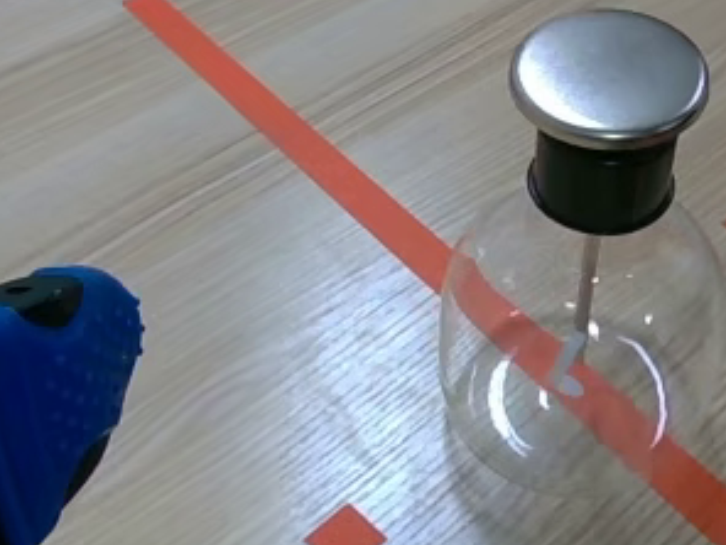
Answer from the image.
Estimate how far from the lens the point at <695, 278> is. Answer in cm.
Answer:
It's 28.0cm away.
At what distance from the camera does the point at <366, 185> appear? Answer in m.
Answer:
The camera is 0.430m from the point at <366, 185>.
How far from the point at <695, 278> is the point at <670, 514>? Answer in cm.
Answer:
My estimate is 9.1cm.
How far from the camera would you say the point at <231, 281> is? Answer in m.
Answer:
That's 0.402m.
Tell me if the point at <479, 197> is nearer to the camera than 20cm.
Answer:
nope
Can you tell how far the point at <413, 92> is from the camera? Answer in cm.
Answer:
That's 46.9cm.
